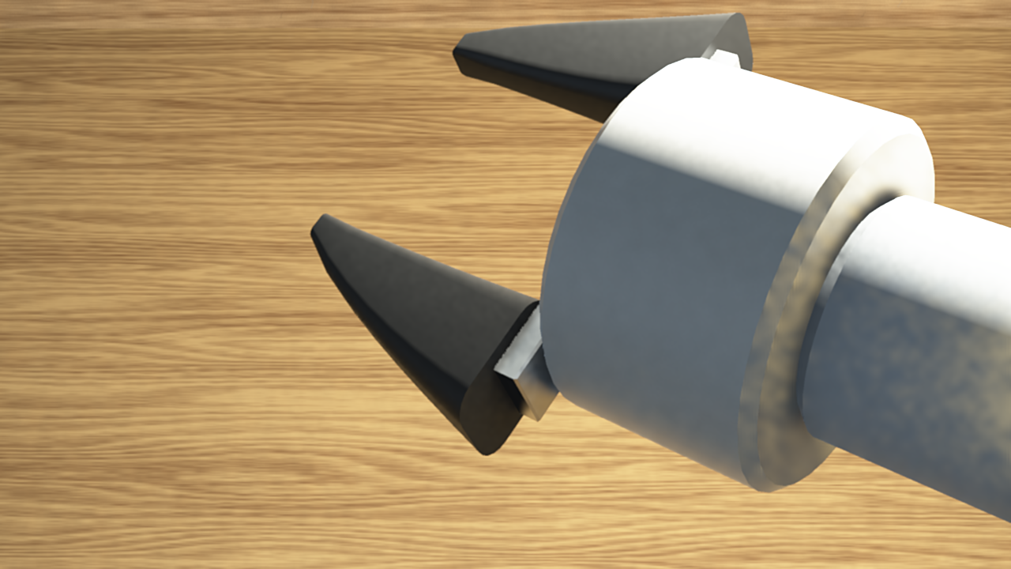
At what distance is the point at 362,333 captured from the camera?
75.0cm

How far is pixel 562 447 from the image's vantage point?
0.70m

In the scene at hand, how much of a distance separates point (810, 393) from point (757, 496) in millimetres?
450

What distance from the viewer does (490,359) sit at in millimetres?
272

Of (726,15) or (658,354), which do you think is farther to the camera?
(726,15)

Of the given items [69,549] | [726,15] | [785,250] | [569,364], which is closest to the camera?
[785,250]

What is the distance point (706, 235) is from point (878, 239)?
3.2 centimetres

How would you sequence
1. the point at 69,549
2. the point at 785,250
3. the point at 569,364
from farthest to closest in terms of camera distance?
the point at 69,549
the point at 569,364
the point at 785,250

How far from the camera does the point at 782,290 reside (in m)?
0.24

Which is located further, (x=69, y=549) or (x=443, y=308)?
(x=69, y=549)

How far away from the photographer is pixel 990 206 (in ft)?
2.61

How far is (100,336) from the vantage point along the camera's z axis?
2.469 feet

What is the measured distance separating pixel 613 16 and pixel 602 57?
1.914 feet

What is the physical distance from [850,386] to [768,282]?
0.03 meters

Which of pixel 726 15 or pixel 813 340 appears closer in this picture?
pixel 813 340

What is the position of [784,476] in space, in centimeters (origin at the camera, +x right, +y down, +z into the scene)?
(5.6, 3.8, 26.9)

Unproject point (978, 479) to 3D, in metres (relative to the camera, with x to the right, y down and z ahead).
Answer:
(0.082, 0.034, 0.236)

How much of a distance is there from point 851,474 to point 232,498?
0.32 meters

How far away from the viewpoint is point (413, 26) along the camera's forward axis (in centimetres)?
89.4

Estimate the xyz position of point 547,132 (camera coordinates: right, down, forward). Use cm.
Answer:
(2.6, -9.4, 83.7)

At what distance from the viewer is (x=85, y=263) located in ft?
2.57

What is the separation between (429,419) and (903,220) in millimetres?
489

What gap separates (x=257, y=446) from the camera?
70.9 cm
